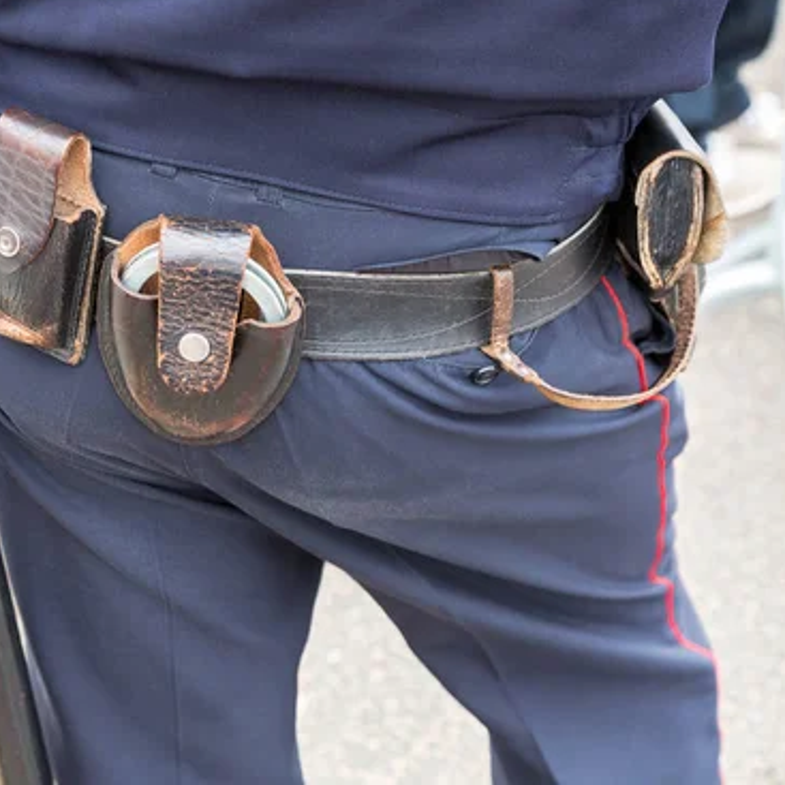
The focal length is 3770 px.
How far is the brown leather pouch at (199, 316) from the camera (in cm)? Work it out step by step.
Edge pixels: (196, 220), (196, 444)
True span: about 11.4 cm
Apparent span = 444 - 220 = 224 px
Distance = focal length * true span / apparent span = 3770 * 11.4 / 224 = 191.9 cm
